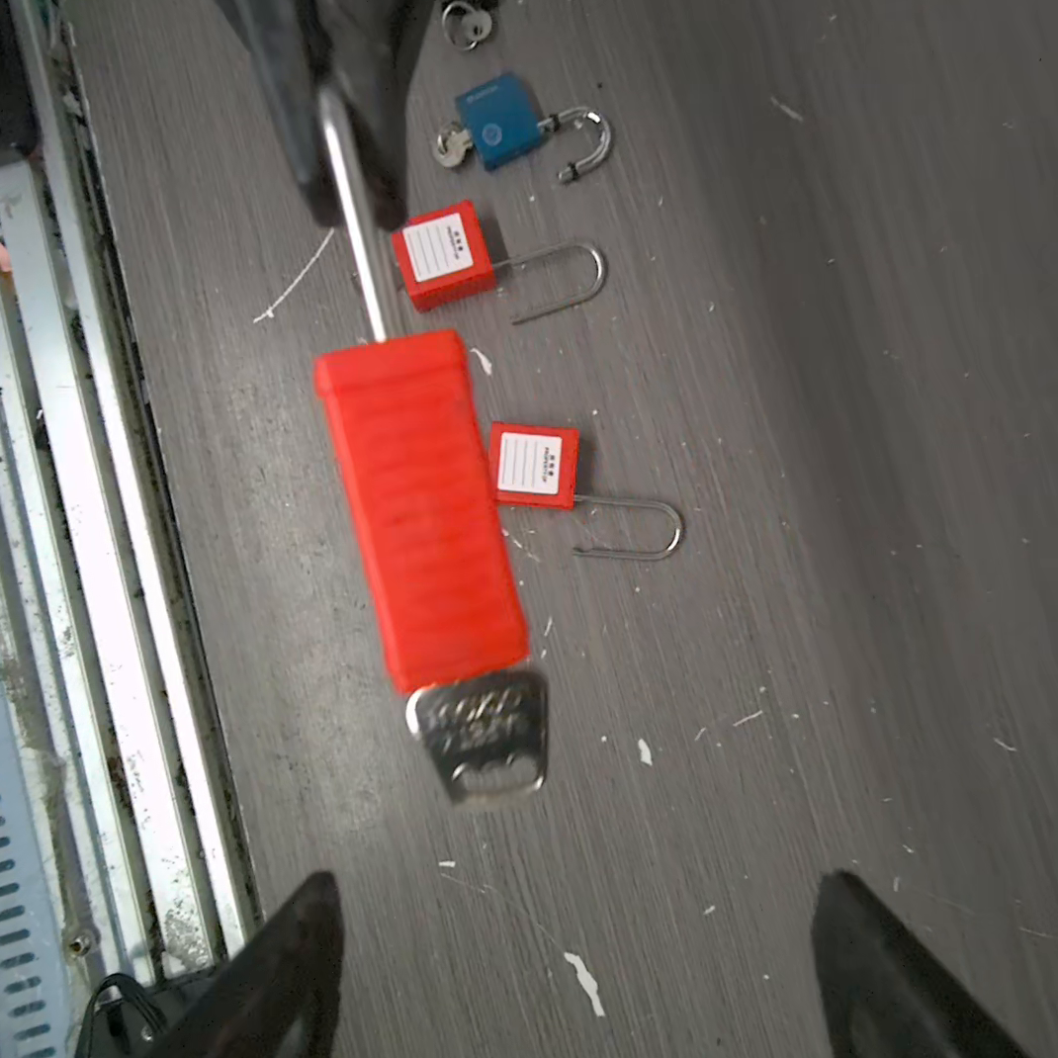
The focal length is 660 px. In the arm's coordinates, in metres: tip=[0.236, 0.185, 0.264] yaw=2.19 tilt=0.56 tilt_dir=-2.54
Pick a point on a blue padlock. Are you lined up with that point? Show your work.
Blue padlock: pixel (498, 130)
Where the gripper would land: (574, 677)
Error right in the image: about -0.040 m
Error up in the image: about 0.271 m
Image right, in the arm's axes = (cos(yaw), sin(yaw)) = (cos(2.19), sin(2.19)) = (-0.580, 0.814)
Image up, in the arm's axes = (-sin(yaw), cos(yaw)) = (-0.814, -0.580)
Move = error right * image right + error up * image up = -0.040 * (-0.580, 0.814) + 0.271 * (-0.814, -0.580) = (-0.197, -0.190) m
Goal = tip + move = (0.236, 0.185) + (-0.197, -0.190) = (0.039, -0.005) m
Distance to move = sqrt((-0.197)^2 + (-0.190)^2) = 0.274 m
Lined up (within 0.02 m)? 0.274 >= 0.02, so no
